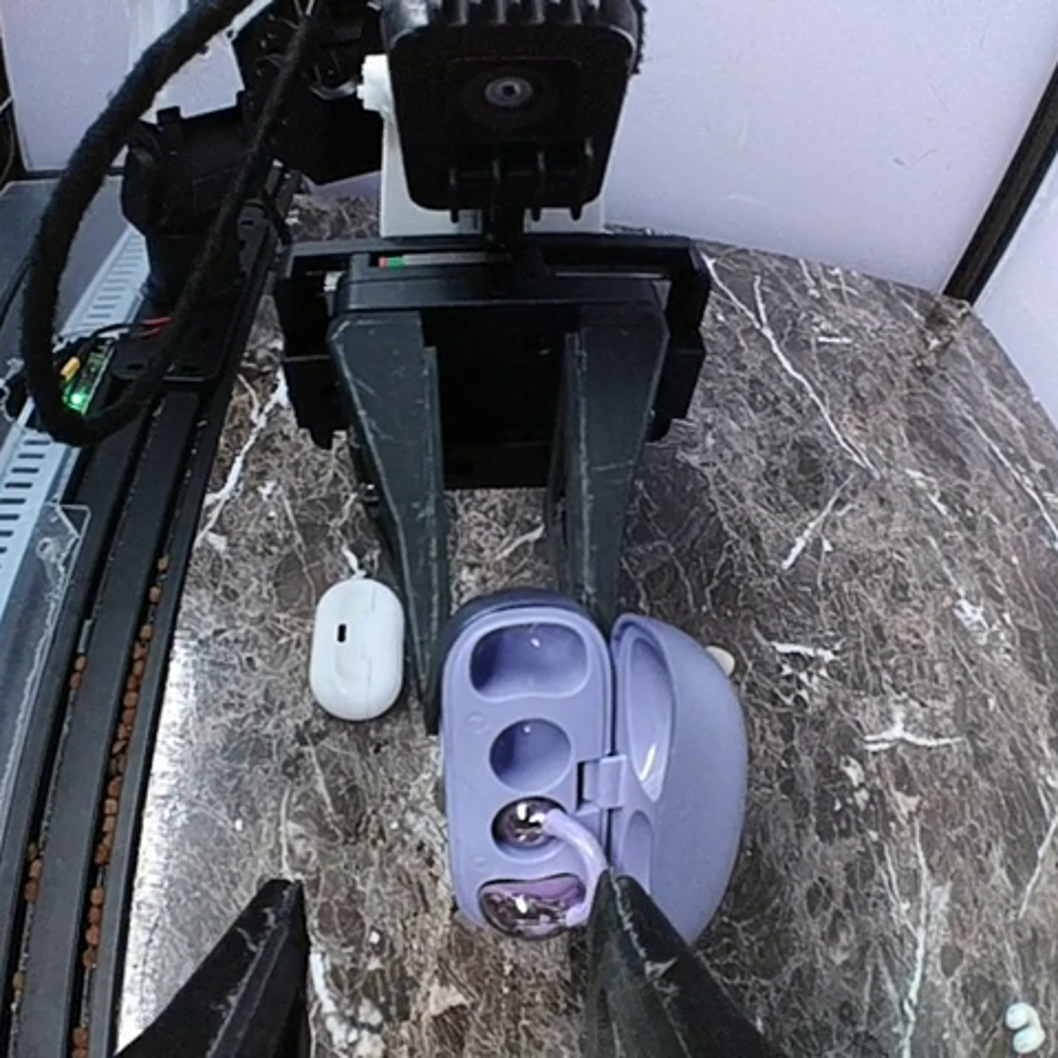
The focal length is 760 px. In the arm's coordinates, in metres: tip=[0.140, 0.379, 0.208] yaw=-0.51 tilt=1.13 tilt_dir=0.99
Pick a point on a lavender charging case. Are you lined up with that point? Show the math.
Lavender charging case: at (622, 728)
Where the gripper would land if lowered straight down: (379, 998)
Error right in the picture ≈ 0.029 m
Error up in the picture ≈ 0.031 m
Picture right, in the arm's axes = (cos(yaw), sin(yaw)) = (cos(-0.51), sin(-0.51)) = (0.873, -0.488)
Picture up, in the arm's axes = (-sin(yaw), cos(yaw)) = (0.488, 0.873)
Move = error right × picture right + error up × picture up = 0.029 × (0.873, -0.488) + 0.031 × (0.488, 0.873) = (0.040, 0.013) m
Goal = tip + move = (0.140, 0.379) + (0.040, 0.013) = (0.180, 0.392) m
Length of the move = √(0.040² + 0.013²) = 0.042 m
Lined up (within 0.02 m)? 0.042 ≥ 0.02, so no
